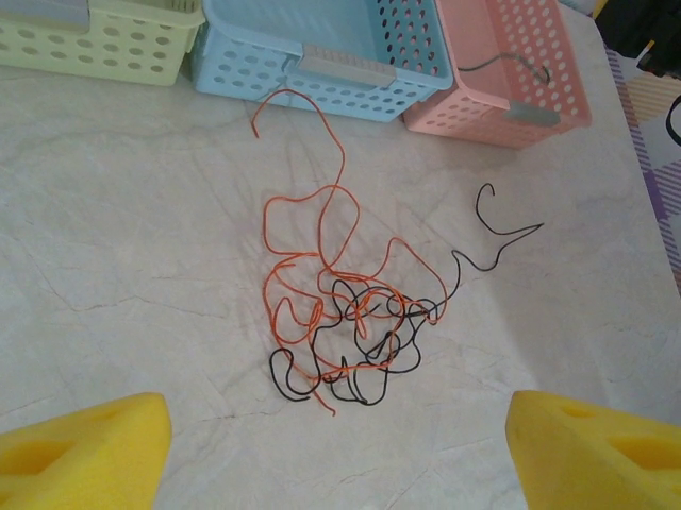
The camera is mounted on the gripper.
To blur out the part of the pink basket at pixel (497, 105) for privacy, which half of the image can stay sharp, right or left?
left
To centre the yellow basket at pixel (135, 41) by extending the frame, which side should I extend, left or right?
left
